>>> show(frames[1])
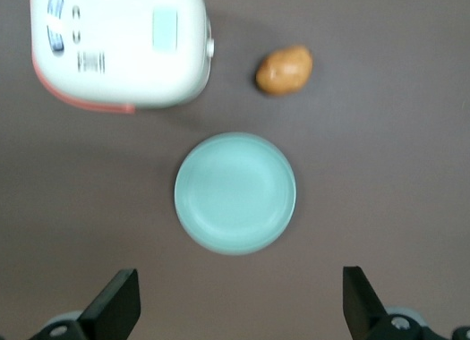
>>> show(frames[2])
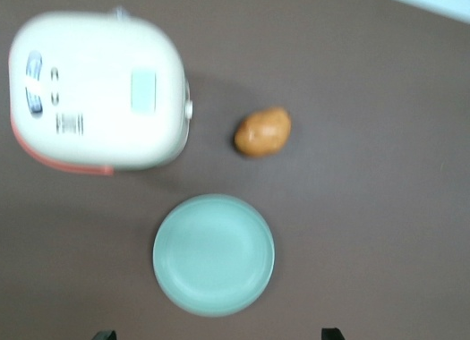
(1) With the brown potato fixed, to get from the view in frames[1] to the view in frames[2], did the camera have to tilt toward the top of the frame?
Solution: Yes
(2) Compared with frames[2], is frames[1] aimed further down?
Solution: Yes
